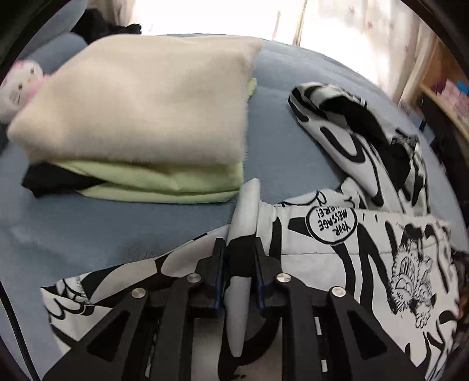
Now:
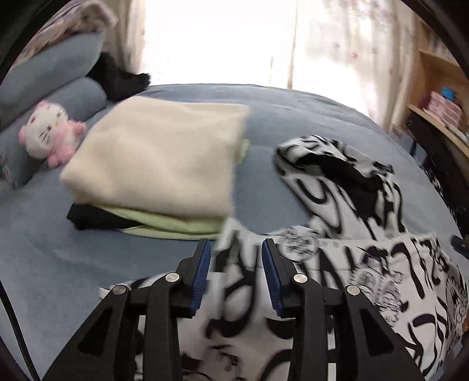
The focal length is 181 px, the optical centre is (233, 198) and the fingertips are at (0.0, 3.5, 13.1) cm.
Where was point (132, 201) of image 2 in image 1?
[92, 148]
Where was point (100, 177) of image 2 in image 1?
[57, 123]
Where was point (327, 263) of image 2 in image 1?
[369, 243]
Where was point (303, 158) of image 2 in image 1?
[330, 102]
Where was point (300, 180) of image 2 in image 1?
[327, 129]
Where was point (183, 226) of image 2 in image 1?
[163, 181]
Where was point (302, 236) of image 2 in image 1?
[335, 206]
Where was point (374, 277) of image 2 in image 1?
[412, 263]
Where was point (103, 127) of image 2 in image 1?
[71, 64]
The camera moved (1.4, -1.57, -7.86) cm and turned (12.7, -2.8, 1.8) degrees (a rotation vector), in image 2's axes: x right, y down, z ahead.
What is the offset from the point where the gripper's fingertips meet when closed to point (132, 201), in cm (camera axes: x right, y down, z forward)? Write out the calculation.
Same point in image 1: (92, 148)
Lens distortion: too large to triangulate
Depth by eye ~ 19.0 cm
Right of the camera ~ -11.9 cm
Down from the camera ~ 0.4 cm
Offset = (right, down, depth) - fingertips = (-11.9, 0.4, 19.0) - (0.0, 3.5, 13.1) = (-11.9, -3.1, 5.9) cm
Would closing now pinch that exact spot? no
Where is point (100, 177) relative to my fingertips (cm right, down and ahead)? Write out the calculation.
Same point in image 1: (57, 123)
Lens distortion: too large to triangulate
Depth by eye ~ 16.9 cm
Right of the camera ~ -15.5 cm
Down from the camera ~ -2.4 cm
Offset = (right, down, depth) - fingertips = (-15.5, -2.4, 16.9) - (0.0, 3.5, 13.1) = (-15.5, -5.9, 3.8) cm
Would closing now pinch that exact spot? no
